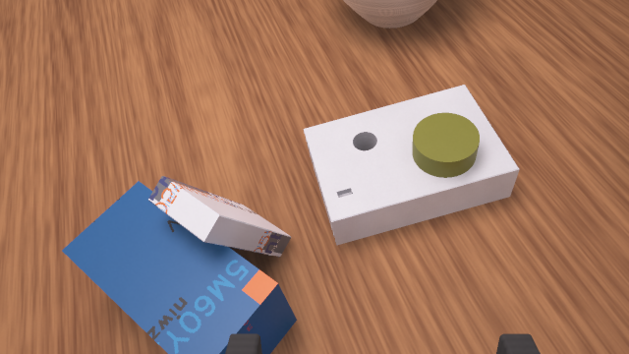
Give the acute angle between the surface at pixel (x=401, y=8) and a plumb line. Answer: approximately 28 deg
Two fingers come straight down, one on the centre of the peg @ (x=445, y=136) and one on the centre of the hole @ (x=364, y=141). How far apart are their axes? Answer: approximately 1.8 inches
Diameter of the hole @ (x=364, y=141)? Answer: approximately 0.6 inches
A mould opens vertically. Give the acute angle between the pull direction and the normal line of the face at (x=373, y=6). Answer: approximately 63 deg
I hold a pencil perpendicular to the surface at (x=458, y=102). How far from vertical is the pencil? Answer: approximately 0 deg
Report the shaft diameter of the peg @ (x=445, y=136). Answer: approximately 1.4 inches
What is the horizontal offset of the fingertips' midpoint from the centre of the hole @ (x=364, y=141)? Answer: approximately 5.6 inches
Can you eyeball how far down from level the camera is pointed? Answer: approximately 53 deg
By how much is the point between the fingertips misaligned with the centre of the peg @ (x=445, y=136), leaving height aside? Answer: approximately 5.4 inches
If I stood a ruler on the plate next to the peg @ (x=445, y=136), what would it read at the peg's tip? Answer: approximately 0.6 inches
